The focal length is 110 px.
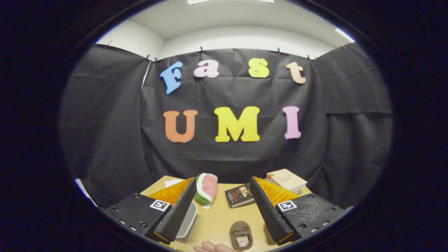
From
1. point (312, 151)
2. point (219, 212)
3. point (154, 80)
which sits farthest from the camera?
point (154, 80)

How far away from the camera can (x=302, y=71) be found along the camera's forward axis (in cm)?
80.9

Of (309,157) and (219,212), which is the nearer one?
(219,212)

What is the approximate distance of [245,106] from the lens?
86.4 centimetres

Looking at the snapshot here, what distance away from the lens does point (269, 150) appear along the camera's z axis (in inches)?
32.77

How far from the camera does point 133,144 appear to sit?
0.791m

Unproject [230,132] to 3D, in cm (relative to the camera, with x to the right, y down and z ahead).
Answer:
(2.5, 4.1, 87.9)

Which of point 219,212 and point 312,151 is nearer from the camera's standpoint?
point 219,212

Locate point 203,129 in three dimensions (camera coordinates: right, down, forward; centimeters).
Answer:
(-19.7, 0.7, 89.7)

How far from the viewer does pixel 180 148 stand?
2.965 feet

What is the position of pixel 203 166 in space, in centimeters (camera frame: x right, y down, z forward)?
(-19.6, 37.4, 88.0)

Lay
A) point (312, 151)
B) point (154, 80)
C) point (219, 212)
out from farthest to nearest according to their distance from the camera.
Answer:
point (154, 80) → point (312, 151) → point (219, 212)

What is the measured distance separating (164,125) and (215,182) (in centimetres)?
71.7

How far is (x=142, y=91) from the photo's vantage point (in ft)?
2.877

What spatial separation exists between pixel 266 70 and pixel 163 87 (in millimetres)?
1001

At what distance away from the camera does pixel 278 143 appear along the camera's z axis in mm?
827

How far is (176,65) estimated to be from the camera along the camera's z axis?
0.897m

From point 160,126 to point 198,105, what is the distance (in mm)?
429

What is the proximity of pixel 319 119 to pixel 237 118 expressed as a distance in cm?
78.9

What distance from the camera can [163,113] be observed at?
92.5 cm

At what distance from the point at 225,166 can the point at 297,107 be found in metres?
0.837

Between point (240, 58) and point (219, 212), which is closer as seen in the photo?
point (219, 212)

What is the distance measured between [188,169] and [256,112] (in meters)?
0.801
